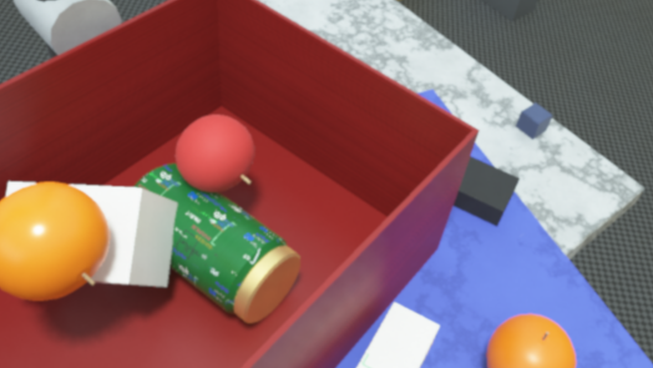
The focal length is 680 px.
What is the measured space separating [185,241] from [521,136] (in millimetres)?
426

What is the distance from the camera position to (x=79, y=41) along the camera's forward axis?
2.009 ft

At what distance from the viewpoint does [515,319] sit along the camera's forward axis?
566 mm

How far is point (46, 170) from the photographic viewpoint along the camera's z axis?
62.1 cm

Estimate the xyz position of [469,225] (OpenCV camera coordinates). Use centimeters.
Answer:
(15.0, 4.3, 70.1)

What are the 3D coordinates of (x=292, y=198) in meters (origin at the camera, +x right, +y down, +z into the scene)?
(-0.034, 0.015, 0.702)

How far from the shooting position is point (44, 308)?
23.74 inches

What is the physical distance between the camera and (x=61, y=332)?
0.59 metres

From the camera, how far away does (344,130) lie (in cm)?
66.0

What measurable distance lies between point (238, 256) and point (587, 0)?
85.39 inches

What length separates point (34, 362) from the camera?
57.2 cm

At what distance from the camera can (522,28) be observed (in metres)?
2.19

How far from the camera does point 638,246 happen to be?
163.1 centimetres

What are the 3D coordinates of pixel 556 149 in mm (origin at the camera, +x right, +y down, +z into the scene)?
(274, -41, 787)

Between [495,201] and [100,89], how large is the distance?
0.39 m
